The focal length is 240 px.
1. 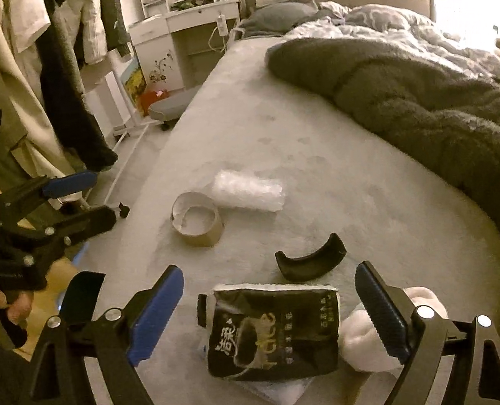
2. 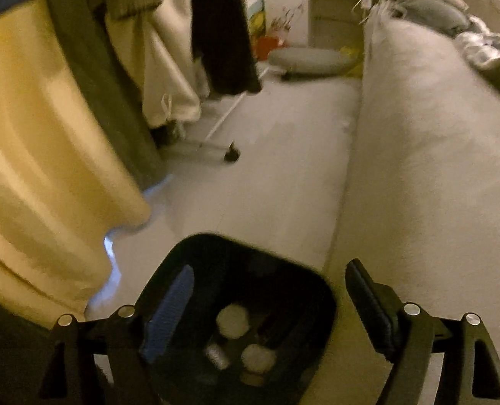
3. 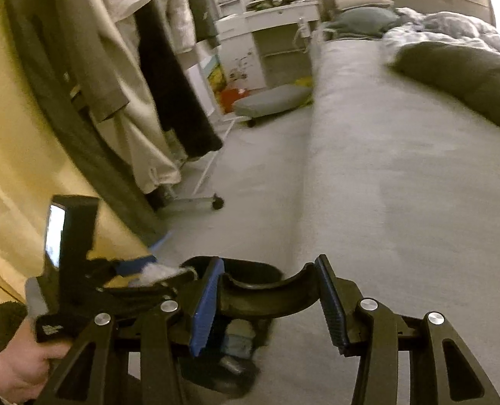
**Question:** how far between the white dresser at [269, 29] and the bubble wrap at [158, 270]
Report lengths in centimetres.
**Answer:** 171.2 cm

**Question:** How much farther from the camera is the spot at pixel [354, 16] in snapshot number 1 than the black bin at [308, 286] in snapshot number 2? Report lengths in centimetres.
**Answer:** 64.6 cm

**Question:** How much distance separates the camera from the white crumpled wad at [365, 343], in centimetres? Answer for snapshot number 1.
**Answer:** 9.3 cm

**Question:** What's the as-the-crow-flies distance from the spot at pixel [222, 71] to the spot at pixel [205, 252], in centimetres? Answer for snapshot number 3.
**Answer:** 136.0 cm

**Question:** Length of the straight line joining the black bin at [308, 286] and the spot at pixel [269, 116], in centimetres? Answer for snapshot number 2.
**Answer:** 79.3 cm

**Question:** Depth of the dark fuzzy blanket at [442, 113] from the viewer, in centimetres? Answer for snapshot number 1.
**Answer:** 19.5 cm

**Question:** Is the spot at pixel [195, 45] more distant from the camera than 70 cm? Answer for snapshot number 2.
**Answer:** no

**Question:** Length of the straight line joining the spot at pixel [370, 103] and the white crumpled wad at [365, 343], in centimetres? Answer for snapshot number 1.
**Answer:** 28.3 cm

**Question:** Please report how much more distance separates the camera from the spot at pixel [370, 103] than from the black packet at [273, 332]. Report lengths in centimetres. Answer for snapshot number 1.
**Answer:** 15.2 cm

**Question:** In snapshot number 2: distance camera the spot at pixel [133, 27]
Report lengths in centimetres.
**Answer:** 30.9 cm

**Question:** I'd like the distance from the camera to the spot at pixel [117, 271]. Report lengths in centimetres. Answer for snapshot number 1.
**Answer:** 20.4 cm

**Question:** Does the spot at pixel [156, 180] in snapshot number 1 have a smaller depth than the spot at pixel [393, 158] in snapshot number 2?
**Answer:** no

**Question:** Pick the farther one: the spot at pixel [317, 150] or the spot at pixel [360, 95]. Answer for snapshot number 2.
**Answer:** the spot at pixel [360, 95]

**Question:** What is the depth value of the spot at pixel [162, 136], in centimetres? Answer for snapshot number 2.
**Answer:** 77.1 cm

